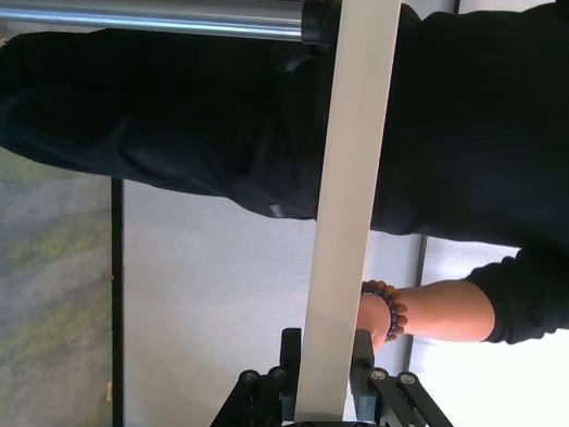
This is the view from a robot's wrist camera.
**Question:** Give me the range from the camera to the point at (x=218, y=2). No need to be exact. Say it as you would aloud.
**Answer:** thirty-two centimetres

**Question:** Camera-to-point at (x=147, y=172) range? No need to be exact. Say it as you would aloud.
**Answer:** seventy-six centimetres

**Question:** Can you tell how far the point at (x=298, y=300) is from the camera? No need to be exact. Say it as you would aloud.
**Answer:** one hundred thirty-three centimetres

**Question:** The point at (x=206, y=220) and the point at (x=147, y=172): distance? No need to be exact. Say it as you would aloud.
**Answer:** sixty-one centimetres

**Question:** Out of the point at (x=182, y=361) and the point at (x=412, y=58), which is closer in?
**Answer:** the point at (x=412, y=58)

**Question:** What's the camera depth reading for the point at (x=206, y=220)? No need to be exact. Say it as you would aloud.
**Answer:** one hundred thirty-six centimetres

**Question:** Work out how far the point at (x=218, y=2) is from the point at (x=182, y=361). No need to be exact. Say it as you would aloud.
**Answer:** one hundred thirty-five centimetres

